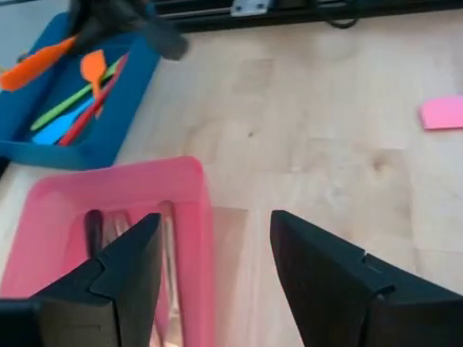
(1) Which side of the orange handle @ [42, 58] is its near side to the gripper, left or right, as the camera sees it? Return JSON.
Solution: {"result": "right"}
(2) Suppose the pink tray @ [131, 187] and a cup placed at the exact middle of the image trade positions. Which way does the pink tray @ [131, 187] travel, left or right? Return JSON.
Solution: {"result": "right"}
